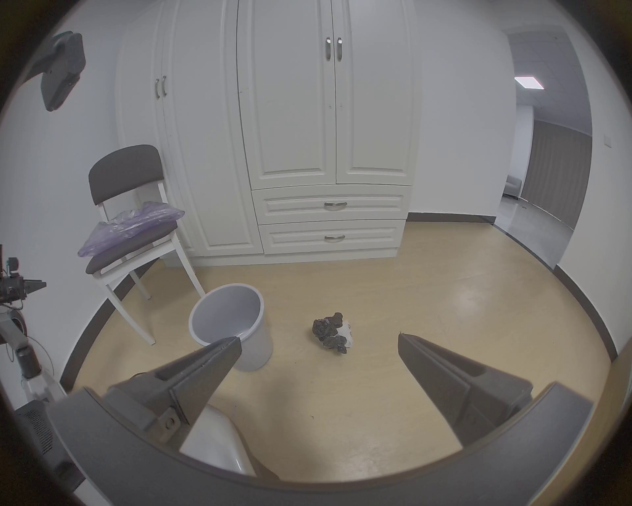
Looking at the surface at (302,403) and the surface at (463,182), the camera sits closer to the surface at (302,403).
The scene depth at the surface at (198,297) is 77.9 centimeters.
The surface at (414,204) appears at a camera distance of 138.8 centimeters.
The z-distance from the camera to the surface at (363,265) is 97.0 centimeters.
In this image, the depth of the surface at (415,151) is roughly 66.2 centimeters.
The surface at (330,256) lies at roughly 98.6 centimeters from the camera.
